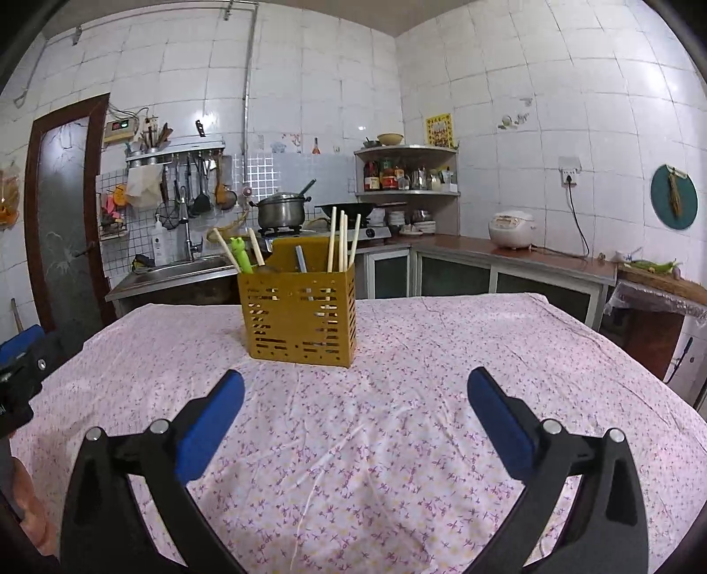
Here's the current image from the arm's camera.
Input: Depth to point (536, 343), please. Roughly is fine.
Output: ~365 millimeters
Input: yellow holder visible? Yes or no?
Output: yes
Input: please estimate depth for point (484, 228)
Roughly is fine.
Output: ~1650 millimeters
